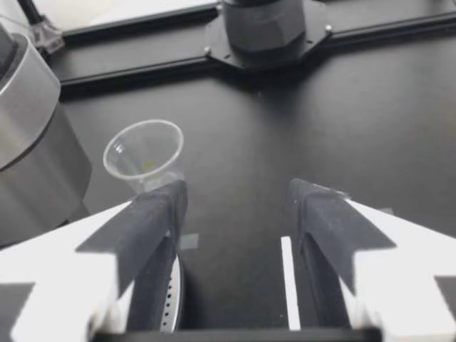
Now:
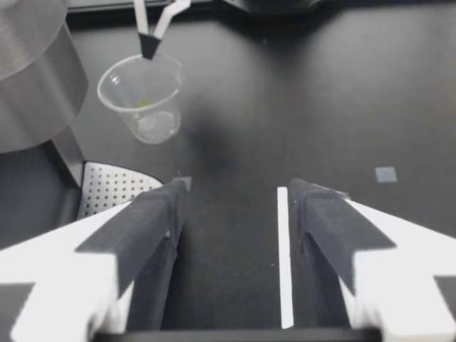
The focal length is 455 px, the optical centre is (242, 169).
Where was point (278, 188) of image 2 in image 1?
[282, 238]
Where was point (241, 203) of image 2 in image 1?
[248, 256]
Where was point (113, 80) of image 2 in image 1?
[117, 149]
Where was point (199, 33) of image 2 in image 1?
[196, 92]
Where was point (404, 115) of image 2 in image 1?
[398, 153]
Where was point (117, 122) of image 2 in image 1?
[125, 186]
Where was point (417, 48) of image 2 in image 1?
[405, 86]
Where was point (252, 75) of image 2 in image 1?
[249, 128]
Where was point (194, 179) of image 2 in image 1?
[200, 236]
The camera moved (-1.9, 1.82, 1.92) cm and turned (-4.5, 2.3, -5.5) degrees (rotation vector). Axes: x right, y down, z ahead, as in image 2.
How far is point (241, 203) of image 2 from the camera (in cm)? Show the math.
Match in image 1: (248, 256)
Lens distortion: small
Without the rotation = (248, 256) rotated by (4.5, -2.3, 5.5) degrees = (223, 219)
Disparity in x = 223 - 241 = -18 px
Pixels from centre = 223 - 242 = -19 px
Depth = (focal length · move right - pixels from centre · move ahead) / disparity = (455 · (-1.9) - (-19) · 1.92) / (-18) = (-864.5 - (-36.48)) / (-18) = -828.02 / (-18) = 46.0 cm
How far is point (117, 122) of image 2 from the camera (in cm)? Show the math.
Match in image 1: (125, 186)
Lens distortion: small
Without the rotation = (125, 186) rotated by (4.5, -2.3, 5.5) degrees = (106, 138)
Disparity in y = 138 - 122 = 16 px
Pixels from centre = 138 - 169 = -31 px
Depth = (focal length · move down - pixels from centre · move ahead) / disparity = (455 · 1.82 - (-31) · 1.92) / 16 = (828.1 - (-59.52)) / 16 = 887.62 / 16 = 55.5 cm
